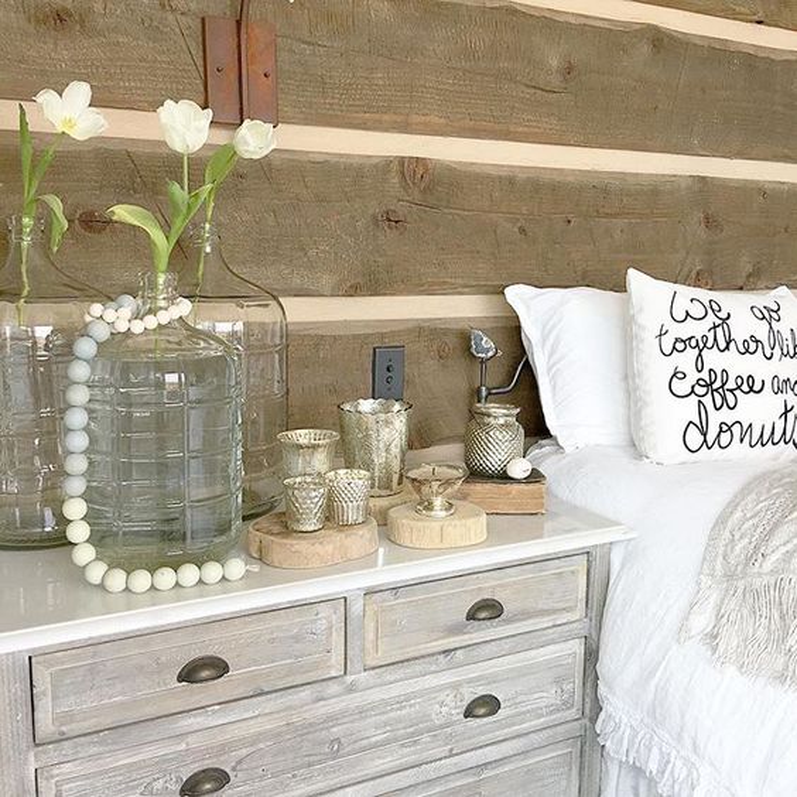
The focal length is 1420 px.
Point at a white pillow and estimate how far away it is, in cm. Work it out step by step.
Location: (577, 361)
Endpoints: (556, 288), (602, 444)
Size in the image = √((602 − 556)² + (444 − 288)²) = 163 px
Real size ≈ 34.3 cm
Depth = focal length × real size / size in the image = 1420 × 34.3 / 163 = 298.8 cm
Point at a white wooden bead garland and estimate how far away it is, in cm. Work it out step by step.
Location: (78, 458)
Endpoints: (95, 303), (137, 594)
Size in the image = √((137 − 95)² + (594 − 303)²) = 294 px
Real size ≈ 46.9 cm
Depth = focal length × real size / size in the image = 1420 × 46.9 / 294 = 226.5 cm
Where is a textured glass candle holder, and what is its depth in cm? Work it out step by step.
Location: (376, 440)
Endpoints: (368, 399), (389, 495)
Size in the image = √((389 − 368)² + (495 − 399)²) = 98 px
Real size ≈ 18.2 cm
Depth = focal length × real size / size in the image = 1420 × 18.2 / 98 = 263.7 cm
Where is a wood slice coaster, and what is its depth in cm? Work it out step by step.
Location: (310, 543)
Endpoints: (248, 543), (378, 543)
Size in the image = 378 − 248 = 130 px
Real size ≈ 21.7 cm
Depth = focal length × real size / size in the image = 1420 × 21.7 / 130 = 237.0 cm
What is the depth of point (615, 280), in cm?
326.4
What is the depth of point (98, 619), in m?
2.157
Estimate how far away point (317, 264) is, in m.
2.869
